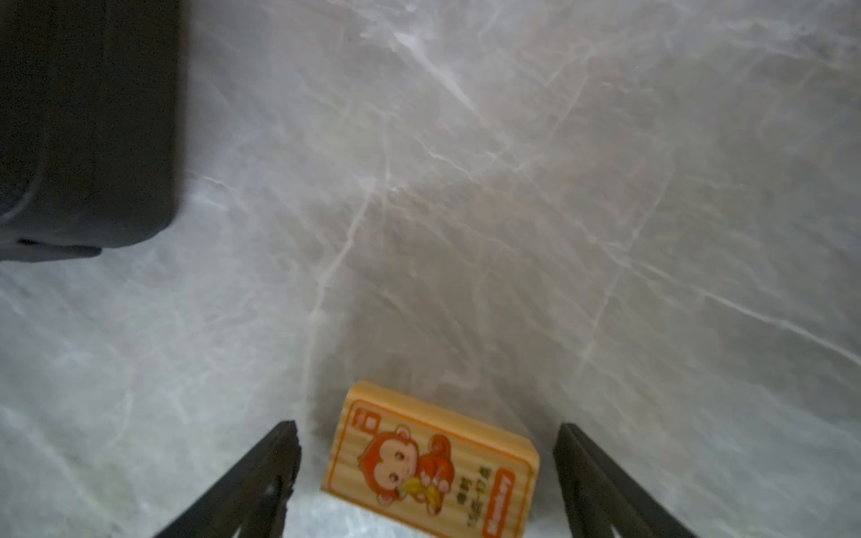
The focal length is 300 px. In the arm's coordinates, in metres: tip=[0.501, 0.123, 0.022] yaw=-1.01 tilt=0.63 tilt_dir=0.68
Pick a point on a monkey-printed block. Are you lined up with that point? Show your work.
Monkey-printed block: at (433, 461)
Where the gripper would land if lowered straight down: (429, 440)
Gap right in the picture ≈ 0.001 m
Gap up in the picture ≈ -0.003 m
Picture right, in the arm's axes = (cos(yaw), sin(yaw)) = (cos(-1.01), sin(-1.01)) = (0.532, -0.847)
Picture up, in the arm's axes = (-sin(yaw), cos(yaw)) = (0.847, 0.532)
Move = gap right × picture right + gap up × picture up = 0.001 × (0.532, -0.847) + (-0.003) × (0.847, 0.532) = (-0.002, -0.002) m
Goal = tip + move = (0.501, 0.123) + (-0.002, -0.002) = (0.499, 0.121) m
Distance to move = √((-0.002)² + (-0.002)²) = 0.003 m
Lined up (within 0.02 m)? 0.003 < 0.02, so yes
